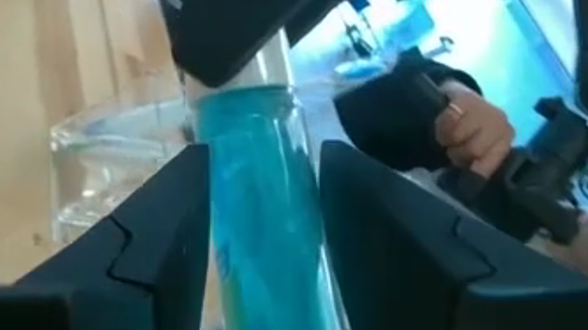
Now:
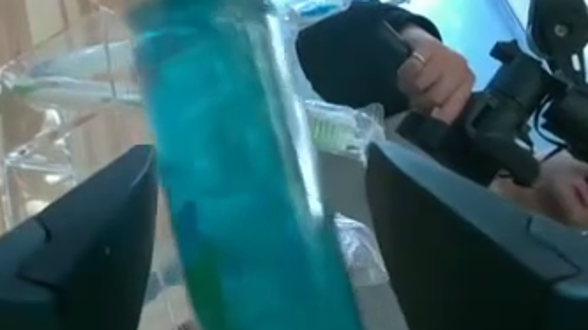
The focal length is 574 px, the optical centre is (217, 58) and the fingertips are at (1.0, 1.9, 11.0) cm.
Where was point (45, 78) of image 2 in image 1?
[97, 137]
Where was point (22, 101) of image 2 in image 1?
[76, 158]
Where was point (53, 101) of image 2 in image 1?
[105, 159]
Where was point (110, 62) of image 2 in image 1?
[160, 122]
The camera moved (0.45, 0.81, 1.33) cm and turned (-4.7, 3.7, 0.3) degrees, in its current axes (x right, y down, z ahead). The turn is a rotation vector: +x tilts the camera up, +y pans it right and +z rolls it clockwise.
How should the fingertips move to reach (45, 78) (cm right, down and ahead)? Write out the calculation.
Same point in image 1: (97, 137)
Lens distortion: small
Without the rotation = (97, 137) rotated by (4.7, -3.7, -0.3) degrees = (59, 91)
Disparity in x = 59 − 45 = 14 px
Pixels from centre = 59 − 217 = -158 px
Depth = (focal length × move right − pixels from centre × move ahead) / disparity = (574 × 0.45 − (-158) × 1.33) / 14 = (258.3 − (-210.14)) / 14 = 468.44 / 14 = 33.5 cm
Right of the camera = (x − centre x) × depth / focal length = (45 − 217) × 33.5 / 574 = -10.0 cm
Down from the camera = (y − centre y) × depth / focal length = (78 − 58) × 33.5 / 574 = 1.2 cm
Offset = (right, down, depth) − fingertips = (-10.0, 1.2, 33.5) − (1.0, 1.9, 11.0) = (-11.0, -0.7, 22.5) cm
Between the fingers? no
